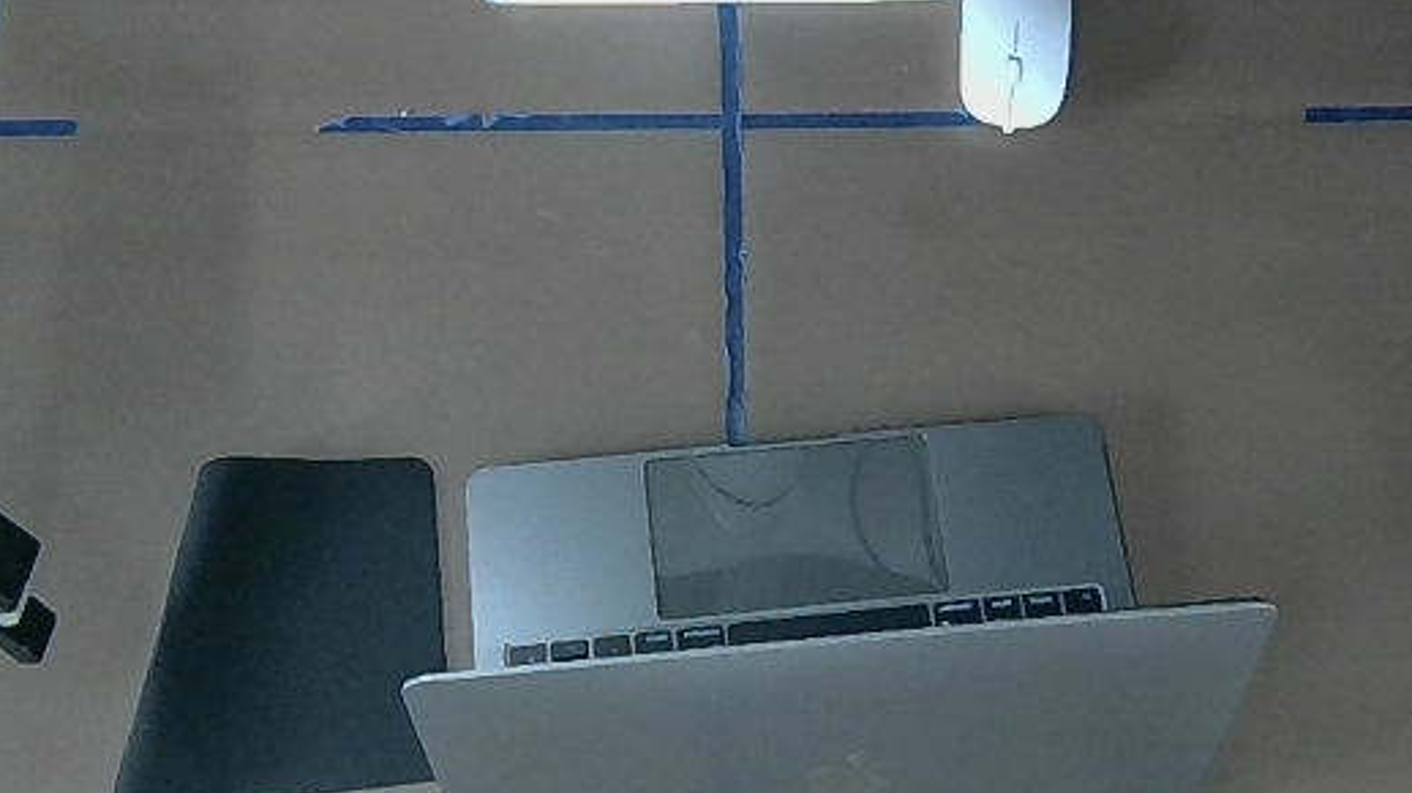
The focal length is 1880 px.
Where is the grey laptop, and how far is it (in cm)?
(701, 671), 64.8 cm
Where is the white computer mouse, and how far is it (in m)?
(1018, 14), 1.007 m
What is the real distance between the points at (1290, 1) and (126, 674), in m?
0.712
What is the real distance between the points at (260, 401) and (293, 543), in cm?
8.4
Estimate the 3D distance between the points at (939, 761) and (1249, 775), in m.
0.194
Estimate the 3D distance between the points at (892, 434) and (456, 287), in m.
0.237
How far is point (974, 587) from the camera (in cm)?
88.2
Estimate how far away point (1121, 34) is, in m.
1.029
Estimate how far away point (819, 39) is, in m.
1.020
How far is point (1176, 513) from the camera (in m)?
0.917
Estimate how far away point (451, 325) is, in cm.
94.0
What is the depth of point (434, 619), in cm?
87.4
